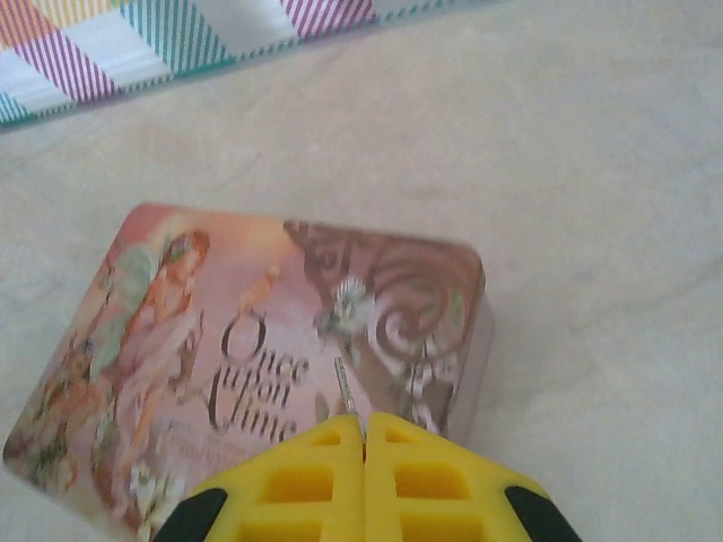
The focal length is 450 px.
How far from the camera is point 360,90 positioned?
392 millimetres

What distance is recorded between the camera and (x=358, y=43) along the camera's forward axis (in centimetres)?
41.9

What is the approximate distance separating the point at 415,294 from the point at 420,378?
0.126 feet

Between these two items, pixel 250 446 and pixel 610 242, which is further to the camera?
pixel 610 242

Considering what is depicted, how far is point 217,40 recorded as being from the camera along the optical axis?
1.596 feet

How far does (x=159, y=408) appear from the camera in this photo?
232 millimetres

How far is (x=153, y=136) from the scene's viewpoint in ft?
1.587

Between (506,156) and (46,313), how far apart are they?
0.443 metres

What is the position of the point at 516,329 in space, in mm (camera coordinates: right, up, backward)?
(96, -34, -265)

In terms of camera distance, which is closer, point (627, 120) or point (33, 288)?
point (627, 120)

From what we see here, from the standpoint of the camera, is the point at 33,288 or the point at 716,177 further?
the point at 33,288

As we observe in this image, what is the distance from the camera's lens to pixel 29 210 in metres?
0.517

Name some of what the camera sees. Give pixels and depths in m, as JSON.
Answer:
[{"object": "key", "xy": [343, 387], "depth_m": 0.199}]

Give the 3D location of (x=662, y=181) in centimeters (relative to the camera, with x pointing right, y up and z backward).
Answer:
(18.6, 5.5, -26.7)

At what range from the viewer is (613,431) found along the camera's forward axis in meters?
0.227

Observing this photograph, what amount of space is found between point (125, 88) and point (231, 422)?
526 mm

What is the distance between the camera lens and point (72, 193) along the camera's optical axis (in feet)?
1.632

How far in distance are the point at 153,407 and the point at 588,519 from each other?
22.8cm
